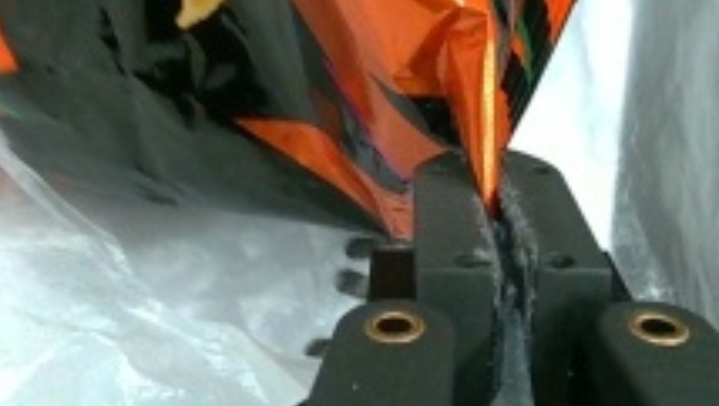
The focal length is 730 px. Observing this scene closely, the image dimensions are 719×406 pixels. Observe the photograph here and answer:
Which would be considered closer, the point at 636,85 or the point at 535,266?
the point at 535,266

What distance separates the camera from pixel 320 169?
13.9 centimetres

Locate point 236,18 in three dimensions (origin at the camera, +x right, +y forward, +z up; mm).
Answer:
(-19, 117, 30)

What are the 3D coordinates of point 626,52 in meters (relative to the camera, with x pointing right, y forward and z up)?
(0.094, 0.248, 0.053)

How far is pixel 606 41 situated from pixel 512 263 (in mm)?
184

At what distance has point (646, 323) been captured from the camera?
0.072 m

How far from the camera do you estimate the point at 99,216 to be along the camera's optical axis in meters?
0.192

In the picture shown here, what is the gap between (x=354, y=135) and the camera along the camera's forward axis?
0.126m

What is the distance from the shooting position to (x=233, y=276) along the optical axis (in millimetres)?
193

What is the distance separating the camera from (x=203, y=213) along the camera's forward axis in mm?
196

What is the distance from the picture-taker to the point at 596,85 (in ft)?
0.783

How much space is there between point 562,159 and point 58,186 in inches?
5.63

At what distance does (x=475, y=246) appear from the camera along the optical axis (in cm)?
8.4

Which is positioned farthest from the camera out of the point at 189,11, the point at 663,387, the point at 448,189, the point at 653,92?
the point at 653,92

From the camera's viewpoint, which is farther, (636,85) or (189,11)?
(636,85)

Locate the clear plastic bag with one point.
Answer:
(643, 65)

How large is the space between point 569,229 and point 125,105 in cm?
9.7

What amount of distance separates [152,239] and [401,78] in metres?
0.107
